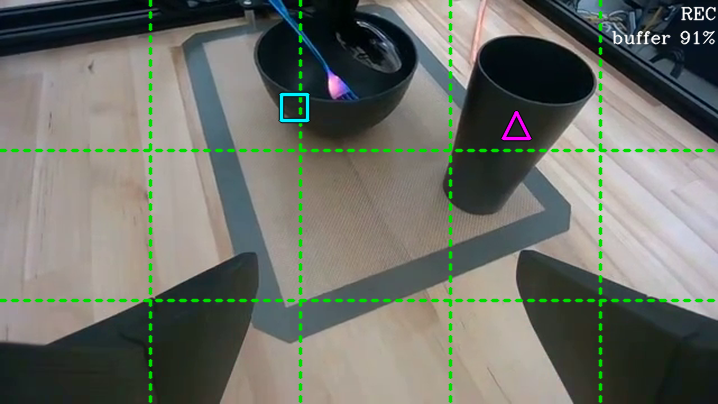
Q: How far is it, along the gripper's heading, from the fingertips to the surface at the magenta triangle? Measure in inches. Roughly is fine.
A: Approximately 6 in.
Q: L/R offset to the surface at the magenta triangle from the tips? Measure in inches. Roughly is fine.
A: 4 in to the right.
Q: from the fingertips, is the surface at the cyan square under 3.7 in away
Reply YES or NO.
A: NO.
